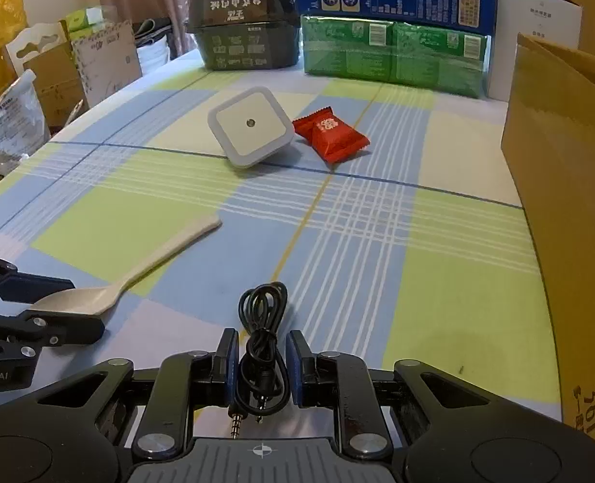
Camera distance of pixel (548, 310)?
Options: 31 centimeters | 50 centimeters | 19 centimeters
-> 19 centimeters
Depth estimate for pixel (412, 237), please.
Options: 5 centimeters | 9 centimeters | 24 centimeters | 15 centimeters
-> 24 centimeters
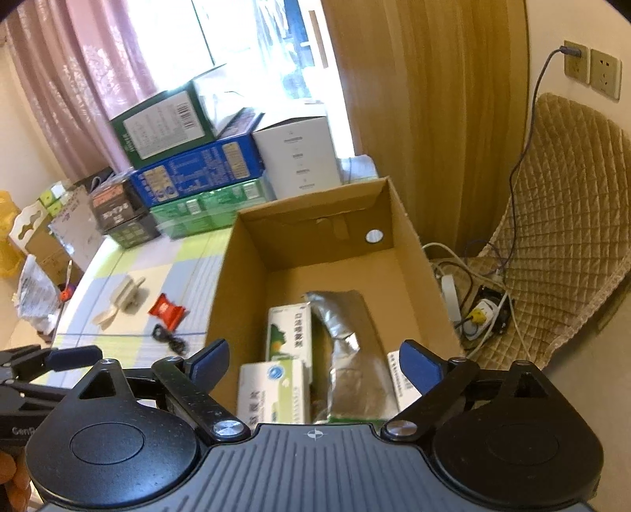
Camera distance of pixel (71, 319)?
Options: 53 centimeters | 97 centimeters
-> 53 centimeters
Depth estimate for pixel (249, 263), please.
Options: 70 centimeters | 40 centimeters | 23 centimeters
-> 40 centimeters
